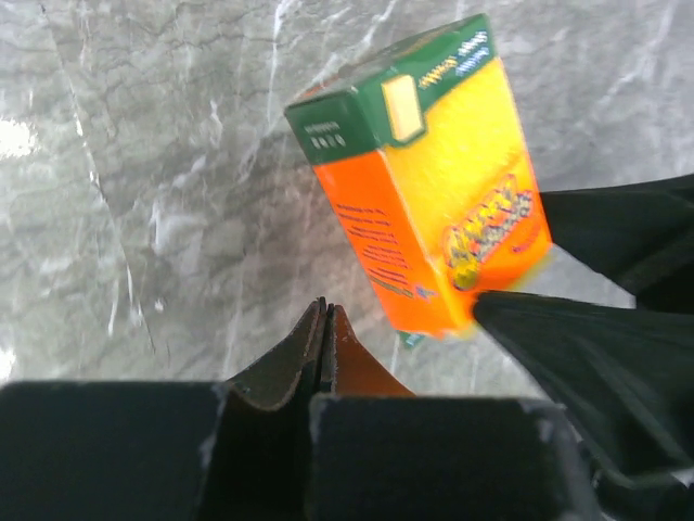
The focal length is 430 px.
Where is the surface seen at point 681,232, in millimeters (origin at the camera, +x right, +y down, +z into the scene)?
(155, -14, 194)

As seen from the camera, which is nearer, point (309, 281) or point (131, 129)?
point (131, 129)

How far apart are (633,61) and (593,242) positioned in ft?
0.73

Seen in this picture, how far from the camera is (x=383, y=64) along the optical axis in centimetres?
16.0

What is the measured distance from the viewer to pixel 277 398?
0.07 m

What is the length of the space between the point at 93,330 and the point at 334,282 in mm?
116

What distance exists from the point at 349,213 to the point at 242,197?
2.02 inches

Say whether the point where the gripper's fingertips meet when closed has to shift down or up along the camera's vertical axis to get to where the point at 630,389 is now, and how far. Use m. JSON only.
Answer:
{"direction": "down", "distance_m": 0.024}

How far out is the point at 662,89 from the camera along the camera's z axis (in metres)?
0.37

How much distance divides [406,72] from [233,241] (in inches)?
4.20

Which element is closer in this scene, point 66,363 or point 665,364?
point 665,364

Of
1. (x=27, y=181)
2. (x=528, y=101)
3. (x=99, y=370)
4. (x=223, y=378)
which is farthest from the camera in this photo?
(x=528, y=101)

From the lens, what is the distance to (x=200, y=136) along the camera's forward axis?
0.18 m

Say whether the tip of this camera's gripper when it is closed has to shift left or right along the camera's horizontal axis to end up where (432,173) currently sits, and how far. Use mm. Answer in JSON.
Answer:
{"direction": "right", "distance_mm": 40}

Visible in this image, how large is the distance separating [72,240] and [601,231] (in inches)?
9.45

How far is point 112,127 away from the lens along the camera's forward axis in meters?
0.17

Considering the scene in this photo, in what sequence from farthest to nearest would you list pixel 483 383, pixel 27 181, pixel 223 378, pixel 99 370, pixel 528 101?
pixel 483 383
pixel 528 101
pixel 223 378
pixel 99 370
pixel 27 181

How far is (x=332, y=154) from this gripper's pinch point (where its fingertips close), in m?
0.07

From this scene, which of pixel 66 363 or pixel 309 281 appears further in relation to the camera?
pixel 309 281

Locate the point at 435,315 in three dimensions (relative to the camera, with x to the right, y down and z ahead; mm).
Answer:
(42, 24, 197)

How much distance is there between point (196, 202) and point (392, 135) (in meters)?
0.09

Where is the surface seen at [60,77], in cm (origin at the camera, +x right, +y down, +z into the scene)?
(-10.6, -6.9, 15.7)

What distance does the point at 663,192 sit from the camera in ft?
0.62

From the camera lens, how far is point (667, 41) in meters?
0.36

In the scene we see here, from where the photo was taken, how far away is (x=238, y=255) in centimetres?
20.3

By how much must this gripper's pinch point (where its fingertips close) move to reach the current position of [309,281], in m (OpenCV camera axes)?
(-0.013, -0.008, 0.076)

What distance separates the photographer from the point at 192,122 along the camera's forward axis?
0.18 m
